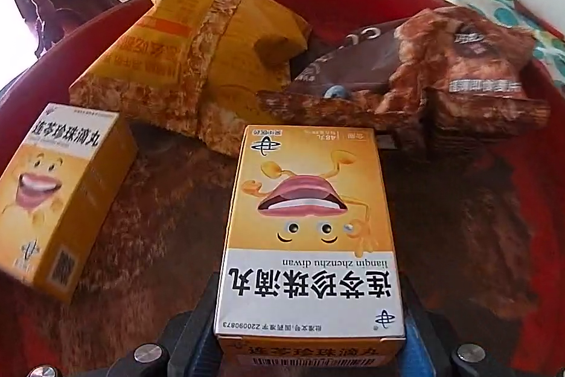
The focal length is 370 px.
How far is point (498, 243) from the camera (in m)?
0.158
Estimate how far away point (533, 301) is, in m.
0.142
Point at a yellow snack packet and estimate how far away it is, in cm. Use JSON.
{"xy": [189, 61], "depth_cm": 14.9}
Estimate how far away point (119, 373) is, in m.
0.066
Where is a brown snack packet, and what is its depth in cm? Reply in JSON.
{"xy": [454, 78], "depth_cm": 12.4}
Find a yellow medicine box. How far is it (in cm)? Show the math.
Location: (309, 237)
Opposite edges: (226, 240), (393, 248)
Apparent size = √((393 - 226)² + (248 - 240)²) = 167 px
Physical size ≈ 5.0 cm
Depth = focal length × physical size / apparent size = 370 × 5.0 / 167 = 11.1 cm
